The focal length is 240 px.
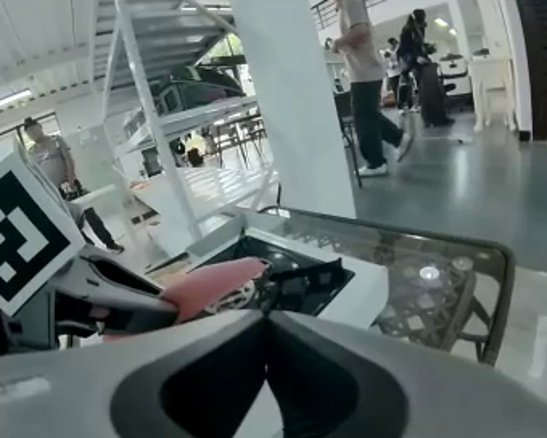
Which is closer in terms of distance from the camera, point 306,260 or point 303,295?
point 303,295

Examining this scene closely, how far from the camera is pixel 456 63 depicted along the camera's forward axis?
11.110ft

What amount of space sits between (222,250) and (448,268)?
36.3cm

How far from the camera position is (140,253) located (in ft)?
7.821

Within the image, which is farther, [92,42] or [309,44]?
[92,42]

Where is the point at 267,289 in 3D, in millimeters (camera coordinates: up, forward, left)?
(-82, 280, 6)

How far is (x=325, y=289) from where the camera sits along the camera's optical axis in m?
0.259

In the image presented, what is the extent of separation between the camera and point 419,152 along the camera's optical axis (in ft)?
6.954

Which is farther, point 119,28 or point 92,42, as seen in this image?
point 92,42

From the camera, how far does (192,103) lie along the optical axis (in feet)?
3.031

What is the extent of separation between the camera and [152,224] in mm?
2766

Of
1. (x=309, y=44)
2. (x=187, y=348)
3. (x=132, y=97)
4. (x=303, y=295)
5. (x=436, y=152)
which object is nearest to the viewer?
(x=187, y=348)

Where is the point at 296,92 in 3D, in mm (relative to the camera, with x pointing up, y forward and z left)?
(486, 856, -92)

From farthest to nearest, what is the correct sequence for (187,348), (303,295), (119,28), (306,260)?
(119,28)
(306,260)
(303,295)
(187,348)

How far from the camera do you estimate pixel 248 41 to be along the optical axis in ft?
2.675

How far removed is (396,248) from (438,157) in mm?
2009

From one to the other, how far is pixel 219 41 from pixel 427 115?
9.498 ft

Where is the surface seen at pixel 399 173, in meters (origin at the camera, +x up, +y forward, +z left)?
(0.361, 1.843, -1.043)

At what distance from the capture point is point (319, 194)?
102.9cm

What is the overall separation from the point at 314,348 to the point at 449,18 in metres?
6.466

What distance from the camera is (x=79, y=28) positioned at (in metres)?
2.062

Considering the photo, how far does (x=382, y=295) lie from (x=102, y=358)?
0.282 m

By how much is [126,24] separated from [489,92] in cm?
342.7
